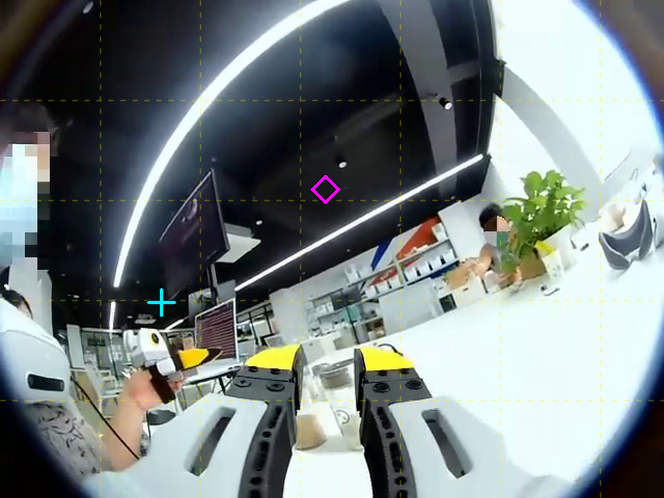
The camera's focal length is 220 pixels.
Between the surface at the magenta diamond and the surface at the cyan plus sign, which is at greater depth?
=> the surface at the cyan plus sign
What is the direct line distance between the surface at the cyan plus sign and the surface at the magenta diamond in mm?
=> about 5782 millimetres
